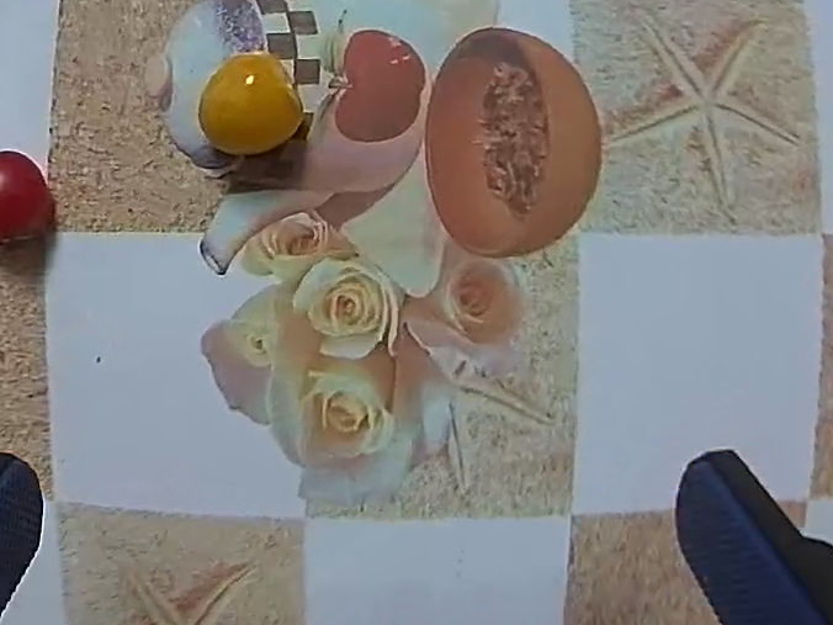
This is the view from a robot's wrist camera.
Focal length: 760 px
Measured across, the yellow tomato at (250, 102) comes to 0.9in.
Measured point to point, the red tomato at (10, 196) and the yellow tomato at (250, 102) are 2.3in apart.
